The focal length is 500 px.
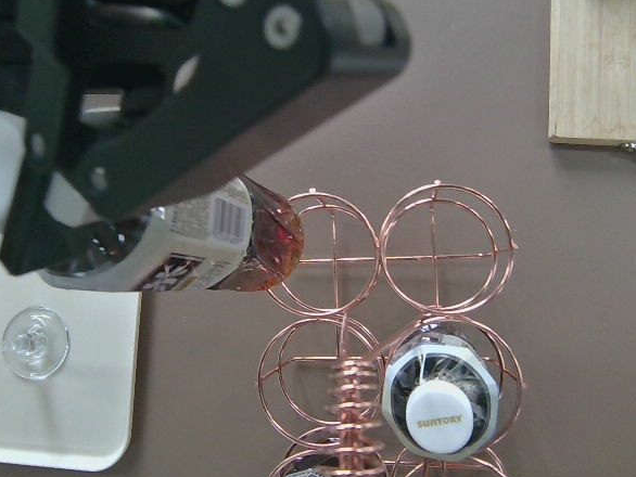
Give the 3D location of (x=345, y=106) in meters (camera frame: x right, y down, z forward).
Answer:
(0.005, -0.024, 0.091)

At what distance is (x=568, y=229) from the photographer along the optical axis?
17.74 inches

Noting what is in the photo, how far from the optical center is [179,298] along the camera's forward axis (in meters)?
0.480

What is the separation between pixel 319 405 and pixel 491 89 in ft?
1.089

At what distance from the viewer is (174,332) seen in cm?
47.6

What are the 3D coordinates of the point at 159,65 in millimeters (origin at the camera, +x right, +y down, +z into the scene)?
(-35, -39, 112)

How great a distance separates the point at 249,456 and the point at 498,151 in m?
0.359

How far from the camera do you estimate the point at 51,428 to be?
47.3cm

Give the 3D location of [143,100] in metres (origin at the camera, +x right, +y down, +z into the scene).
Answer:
(-0.041, -0.032, 0.117)

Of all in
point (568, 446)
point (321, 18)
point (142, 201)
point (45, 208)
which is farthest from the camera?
point (568, 446)

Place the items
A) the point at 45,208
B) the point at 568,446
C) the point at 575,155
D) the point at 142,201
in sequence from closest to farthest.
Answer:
the point at 142,201 < the point at 45,208 < the point at 568,446 < the point at 575,155

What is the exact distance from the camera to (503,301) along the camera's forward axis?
44.8 centimetres

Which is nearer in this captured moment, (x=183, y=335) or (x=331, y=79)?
(x=331, y=79)

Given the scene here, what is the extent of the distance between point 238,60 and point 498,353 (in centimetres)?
41.8

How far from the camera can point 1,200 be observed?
0.432ft

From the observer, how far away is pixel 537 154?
462mm

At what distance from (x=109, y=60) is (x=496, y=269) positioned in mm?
407

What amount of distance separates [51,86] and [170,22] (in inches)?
1.14

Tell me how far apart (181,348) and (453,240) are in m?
0.271

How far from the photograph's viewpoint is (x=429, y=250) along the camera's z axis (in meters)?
0.461

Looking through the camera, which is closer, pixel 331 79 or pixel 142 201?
pixel 331 79

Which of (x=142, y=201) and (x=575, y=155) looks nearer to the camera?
(x=142, y=201)

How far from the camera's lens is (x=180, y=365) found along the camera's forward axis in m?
0.470
